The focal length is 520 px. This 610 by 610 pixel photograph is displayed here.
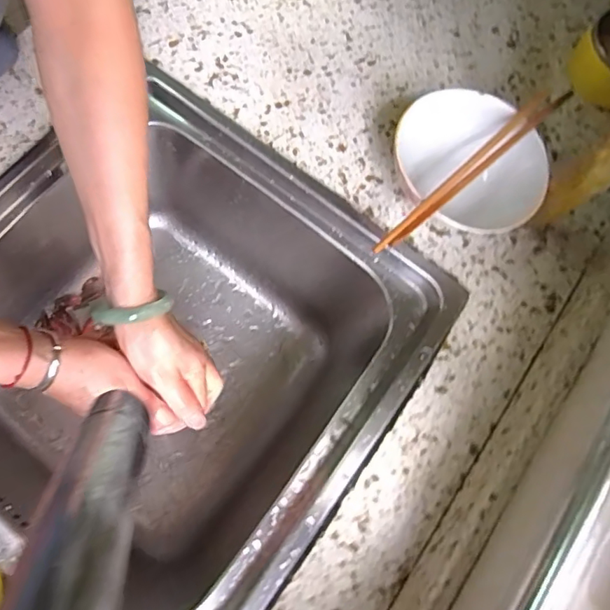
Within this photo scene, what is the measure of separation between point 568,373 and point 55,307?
525 millimetres

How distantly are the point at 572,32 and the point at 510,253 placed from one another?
11.19 inches

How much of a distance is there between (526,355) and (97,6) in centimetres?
44.0

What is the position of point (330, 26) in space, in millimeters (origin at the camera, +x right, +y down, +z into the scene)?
(22, -302, 549)

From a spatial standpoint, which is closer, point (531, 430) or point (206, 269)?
point (531, 430)

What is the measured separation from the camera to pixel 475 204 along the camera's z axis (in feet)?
1.620

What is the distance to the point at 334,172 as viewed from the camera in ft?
1.661

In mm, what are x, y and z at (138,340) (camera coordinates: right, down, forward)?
(-133, 26, 390)

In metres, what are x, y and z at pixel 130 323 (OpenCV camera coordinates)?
(-0.139, 0.013, 0.388)

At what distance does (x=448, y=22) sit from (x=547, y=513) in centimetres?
48.5

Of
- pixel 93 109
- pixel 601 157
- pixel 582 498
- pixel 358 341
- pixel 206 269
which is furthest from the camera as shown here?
pixel 206 269

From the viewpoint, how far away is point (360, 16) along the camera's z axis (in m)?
0.561

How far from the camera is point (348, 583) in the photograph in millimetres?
417

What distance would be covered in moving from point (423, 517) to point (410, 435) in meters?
0.062

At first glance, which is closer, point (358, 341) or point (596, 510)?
point (596, 510)

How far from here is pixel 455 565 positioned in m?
0.404

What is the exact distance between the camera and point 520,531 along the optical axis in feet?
1.282

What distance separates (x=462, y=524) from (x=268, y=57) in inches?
17.87

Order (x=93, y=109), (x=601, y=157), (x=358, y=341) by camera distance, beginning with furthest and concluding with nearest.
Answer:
(x=358, y=341) > (x=601, y=157) > (x=93, y=109)

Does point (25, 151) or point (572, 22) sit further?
point (572, 22)

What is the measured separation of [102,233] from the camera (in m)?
0.370

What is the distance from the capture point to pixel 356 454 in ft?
1.443

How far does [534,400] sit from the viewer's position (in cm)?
45.6
